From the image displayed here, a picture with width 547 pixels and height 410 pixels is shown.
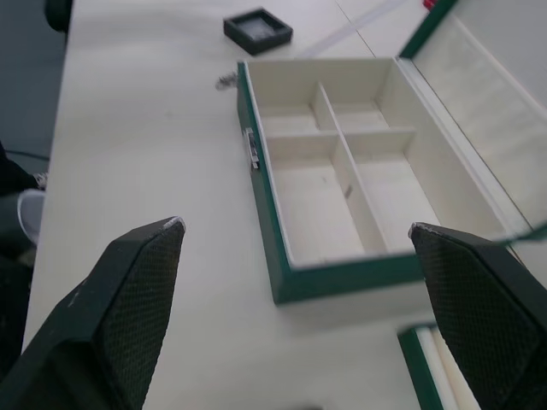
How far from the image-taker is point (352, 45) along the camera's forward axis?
464mm

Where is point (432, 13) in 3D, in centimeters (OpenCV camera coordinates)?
(15.5, -18.5, 31.8)

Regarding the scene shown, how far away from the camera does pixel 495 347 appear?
0.219ft

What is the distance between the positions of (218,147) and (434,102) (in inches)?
8.40

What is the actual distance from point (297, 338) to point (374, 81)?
27.9 cm

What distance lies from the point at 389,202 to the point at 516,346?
24.8 centimetres

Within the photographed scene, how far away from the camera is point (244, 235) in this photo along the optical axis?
280mm

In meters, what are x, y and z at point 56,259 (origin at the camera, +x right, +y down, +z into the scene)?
(-0.165, 0.042, 0.253)

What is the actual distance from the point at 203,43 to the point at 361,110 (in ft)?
0.735

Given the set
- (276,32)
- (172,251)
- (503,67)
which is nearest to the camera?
(172,251)

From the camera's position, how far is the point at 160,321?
0.081 meters

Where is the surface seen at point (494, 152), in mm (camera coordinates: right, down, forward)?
(181, -42, 269)

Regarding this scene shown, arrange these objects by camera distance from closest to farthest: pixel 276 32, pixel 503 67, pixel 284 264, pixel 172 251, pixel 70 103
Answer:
pixel 172 251
pixel 284 264
pixel 503 67
pixel 70 103
pixel 276 32

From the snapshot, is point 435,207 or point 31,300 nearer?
point 31,300

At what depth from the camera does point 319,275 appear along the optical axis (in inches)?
8.43

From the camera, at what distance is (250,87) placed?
0.992 feet

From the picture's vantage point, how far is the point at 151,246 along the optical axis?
0.077m

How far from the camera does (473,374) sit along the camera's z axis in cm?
7.4

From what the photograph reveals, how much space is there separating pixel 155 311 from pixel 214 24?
474 mm

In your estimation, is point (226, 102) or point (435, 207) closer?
point (435, 207)

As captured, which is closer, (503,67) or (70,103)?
(503,67)

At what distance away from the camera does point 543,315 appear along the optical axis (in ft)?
0.190
